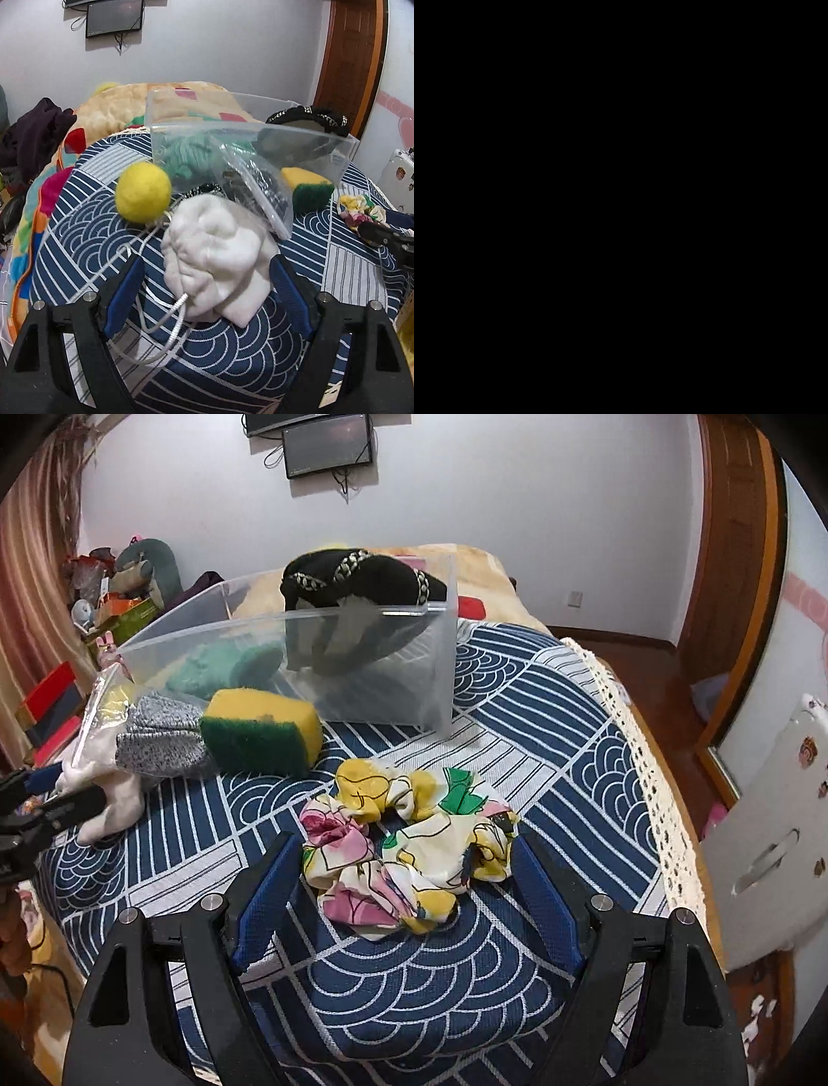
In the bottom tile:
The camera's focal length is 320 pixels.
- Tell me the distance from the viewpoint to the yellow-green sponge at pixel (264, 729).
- Approx. 14.5 cm.
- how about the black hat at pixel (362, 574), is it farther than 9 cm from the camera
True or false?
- True.
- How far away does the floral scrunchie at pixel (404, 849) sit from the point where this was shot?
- Approx. 10.9 cm.
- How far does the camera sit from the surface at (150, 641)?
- Approx. 15.4 cm.
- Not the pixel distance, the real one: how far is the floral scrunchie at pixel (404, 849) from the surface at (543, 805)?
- Approx. 7.1 cm.
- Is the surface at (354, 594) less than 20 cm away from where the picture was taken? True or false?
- True.
